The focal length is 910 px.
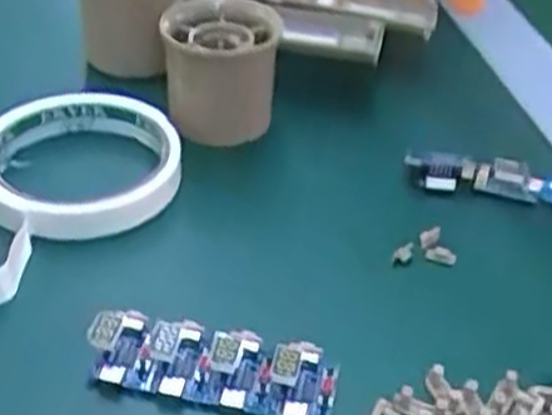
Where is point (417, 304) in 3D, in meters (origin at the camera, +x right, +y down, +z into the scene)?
(0.059, 0.041, 0.386)

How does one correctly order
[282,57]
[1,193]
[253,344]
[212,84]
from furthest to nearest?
[282,57], [212,84], [1,193], [253,344]

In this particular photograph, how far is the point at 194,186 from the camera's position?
1.372 ft

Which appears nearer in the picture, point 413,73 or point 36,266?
point 36,266

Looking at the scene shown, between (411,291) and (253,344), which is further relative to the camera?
(411,291)

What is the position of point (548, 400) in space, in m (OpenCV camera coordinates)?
(0.091, 0.065, 0.311)

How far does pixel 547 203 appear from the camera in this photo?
408 millimetres

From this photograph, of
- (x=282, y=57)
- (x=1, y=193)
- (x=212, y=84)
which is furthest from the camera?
(x=282, y=57)

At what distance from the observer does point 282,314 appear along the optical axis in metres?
0.431

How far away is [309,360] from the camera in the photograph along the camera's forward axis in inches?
12.58

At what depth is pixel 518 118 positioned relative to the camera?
42.7 centimetres

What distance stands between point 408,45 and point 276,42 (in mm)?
68

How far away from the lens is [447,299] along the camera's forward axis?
375 mm

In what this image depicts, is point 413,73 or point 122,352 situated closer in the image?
point 122,352

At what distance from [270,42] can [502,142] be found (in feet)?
0.378

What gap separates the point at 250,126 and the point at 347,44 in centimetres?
7.6

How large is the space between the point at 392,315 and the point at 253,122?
0.361 ft

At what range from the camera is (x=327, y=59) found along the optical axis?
0.447 m

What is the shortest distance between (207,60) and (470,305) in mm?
152

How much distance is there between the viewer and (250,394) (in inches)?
12.20

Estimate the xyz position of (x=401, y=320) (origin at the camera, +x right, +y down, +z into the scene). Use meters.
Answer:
(0.054, 0.049, 0.399)

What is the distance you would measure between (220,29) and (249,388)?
0.179m

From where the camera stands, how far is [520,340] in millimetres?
382
